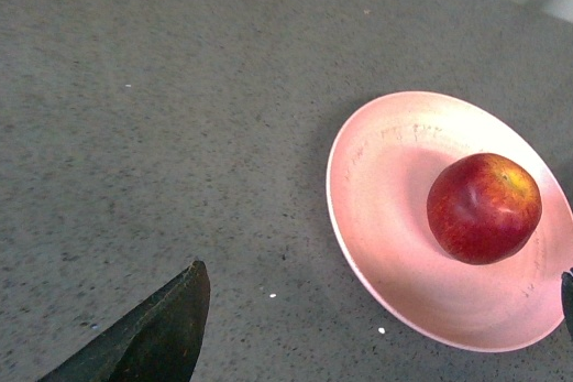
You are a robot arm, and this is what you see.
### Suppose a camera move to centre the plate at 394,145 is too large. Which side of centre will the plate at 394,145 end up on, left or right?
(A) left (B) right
(A) left

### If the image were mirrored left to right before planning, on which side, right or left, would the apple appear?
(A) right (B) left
(B) left

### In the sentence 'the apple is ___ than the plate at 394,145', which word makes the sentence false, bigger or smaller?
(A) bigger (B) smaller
(A) bigger

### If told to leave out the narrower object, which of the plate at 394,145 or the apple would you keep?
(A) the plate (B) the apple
(A) the plate

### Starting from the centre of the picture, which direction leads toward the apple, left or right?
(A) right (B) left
(A) right

